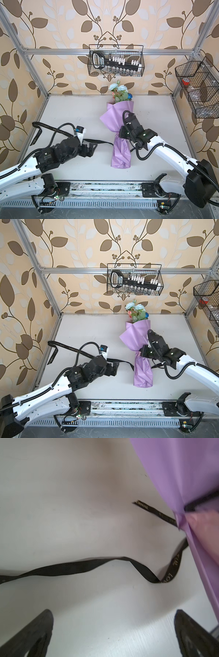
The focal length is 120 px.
Compute the depth of the ribbon located at 72,567 in camera coordinates. Report lengths in centimeters. Say it as you would aloud. -> twenty-six centimetres
With a tolerance of 5 centimetres, is the gripper pointed at the ribbon located at 72,567? -> no
